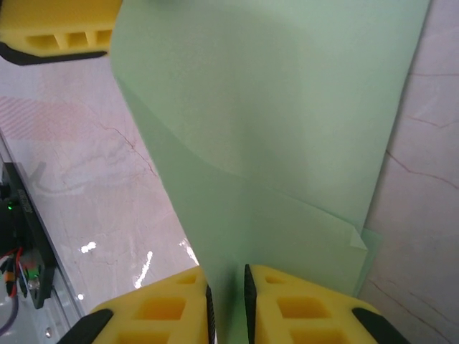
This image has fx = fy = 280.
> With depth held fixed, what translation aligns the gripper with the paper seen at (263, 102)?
1.2 cm right, 5.1 cm up
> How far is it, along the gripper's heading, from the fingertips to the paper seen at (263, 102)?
3.3 cm
